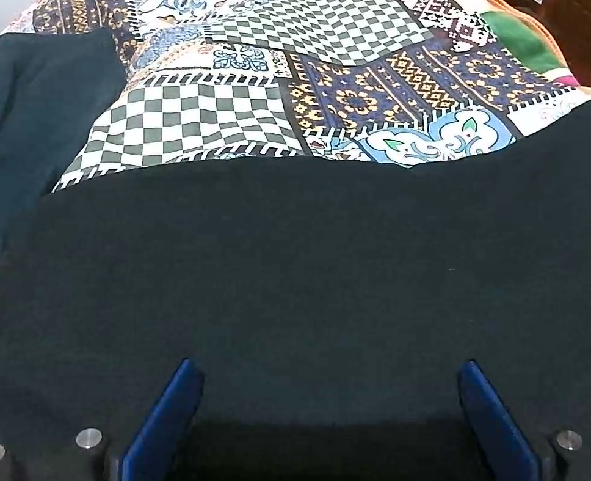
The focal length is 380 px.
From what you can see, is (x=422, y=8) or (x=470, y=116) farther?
(x=422, y=8)

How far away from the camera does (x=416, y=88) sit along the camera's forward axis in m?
0.34

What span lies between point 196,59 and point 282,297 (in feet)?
0.82

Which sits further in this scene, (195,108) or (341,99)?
(341,99)

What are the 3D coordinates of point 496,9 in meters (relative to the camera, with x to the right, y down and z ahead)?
(0.260, -0.318, 0.382)

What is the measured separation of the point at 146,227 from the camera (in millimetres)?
173

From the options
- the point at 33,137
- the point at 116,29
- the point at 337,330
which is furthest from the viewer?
the point at 116,29

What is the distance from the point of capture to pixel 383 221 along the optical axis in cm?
18.4

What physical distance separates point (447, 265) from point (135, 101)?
0.841ft

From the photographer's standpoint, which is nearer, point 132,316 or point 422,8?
point 132,316

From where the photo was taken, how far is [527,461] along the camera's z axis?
0.06m

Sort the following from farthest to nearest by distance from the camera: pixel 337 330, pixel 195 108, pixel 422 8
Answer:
pixel 422 8, pixel 195 108, pixel 337 330

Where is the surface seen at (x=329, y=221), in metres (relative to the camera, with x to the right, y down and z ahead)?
(0.016, -0.009, 0.180)

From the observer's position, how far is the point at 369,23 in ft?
1.36

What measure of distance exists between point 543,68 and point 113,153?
443 millimetres

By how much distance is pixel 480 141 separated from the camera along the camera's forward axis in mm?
278

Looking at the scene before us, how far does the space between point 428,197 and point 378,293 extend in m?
0.07

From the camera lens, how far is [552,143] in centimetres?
22.6

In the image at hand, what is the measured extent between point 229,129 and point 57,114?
0.24m

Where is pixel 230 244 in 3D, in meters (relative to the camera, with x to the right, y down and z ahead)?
(-0.030, 0.002, 0.169)

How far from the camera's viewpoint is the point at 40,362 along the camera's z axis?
133 mm

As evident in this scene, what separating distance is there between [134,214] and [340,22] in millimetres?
391

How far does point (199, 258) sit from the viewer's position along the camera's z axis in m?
0.17
